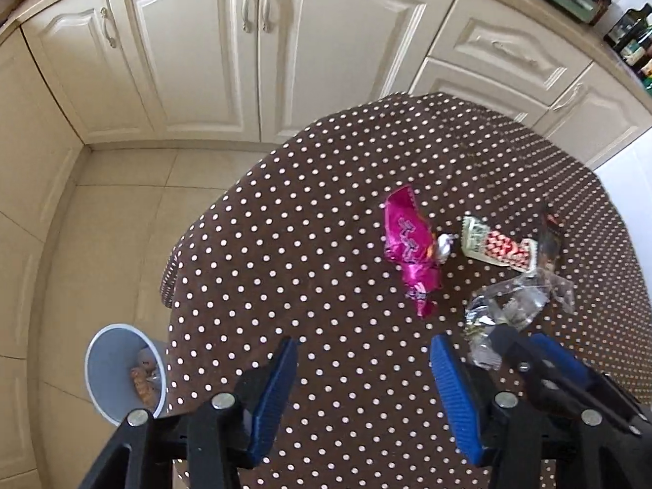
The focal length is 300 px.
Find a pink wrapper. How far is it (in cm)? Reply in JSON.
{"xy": [409, 251], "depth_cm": 19.3}
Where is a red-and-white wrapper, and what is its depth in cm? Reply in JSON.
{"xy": [498, 245], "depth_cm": 24.1}
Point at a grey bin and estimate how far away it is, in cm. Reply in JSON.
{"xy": [123, 379], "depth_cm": 60.2}
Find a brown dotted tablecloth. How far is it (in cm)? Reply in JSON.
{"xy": [310, 240], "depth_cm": 21.2}
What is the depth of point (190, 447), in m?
0.05
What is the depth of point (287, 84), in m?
0.70
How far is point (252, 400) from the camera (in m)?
0.08
